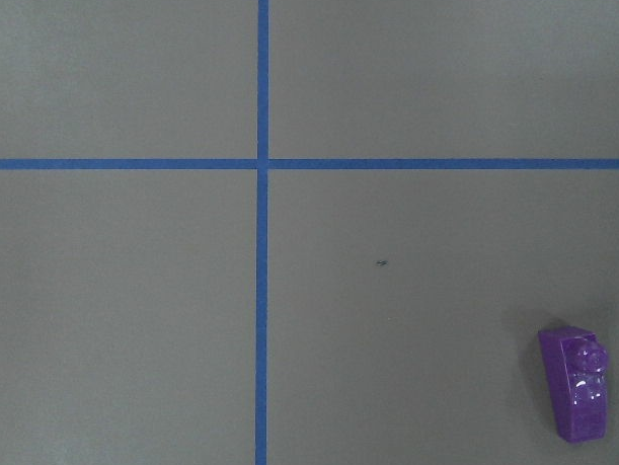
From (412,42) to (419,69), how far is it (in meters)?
0.026

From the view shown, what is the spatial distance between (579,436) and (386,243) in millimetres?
223

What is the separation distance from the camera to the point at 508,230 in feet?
1.399

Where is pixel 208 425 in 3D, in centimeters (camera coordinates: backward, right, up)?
(-41.7, -9.0, -17.1)

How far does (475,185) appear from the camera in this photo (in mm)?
428

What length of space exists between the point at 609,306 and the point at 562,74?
0.215 metres

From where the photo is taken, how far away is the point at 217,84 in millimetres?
432

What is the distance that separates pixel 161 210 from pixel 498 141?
1.027 ft

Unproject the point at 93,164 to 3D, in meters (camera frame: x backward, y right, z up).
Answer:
(-0.428, -0.196, 0.062)

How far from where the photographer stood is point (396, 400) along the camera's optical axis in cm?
41.9

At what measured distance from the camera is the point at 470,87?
432 mm

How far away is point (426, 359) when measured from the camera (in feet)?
1.381

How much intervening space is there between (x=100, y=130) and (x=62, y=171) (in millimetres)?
51

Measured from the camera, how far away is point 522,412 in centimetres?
41.9

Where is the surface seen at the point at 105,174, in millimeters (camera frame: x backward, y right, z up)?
(-428, -185, 53)

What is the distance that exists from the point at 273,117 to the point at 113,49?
6.31 inches

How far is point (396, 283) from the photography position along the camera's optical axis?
42.4cm

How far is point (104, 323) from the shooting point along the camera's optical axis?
0.422 metres
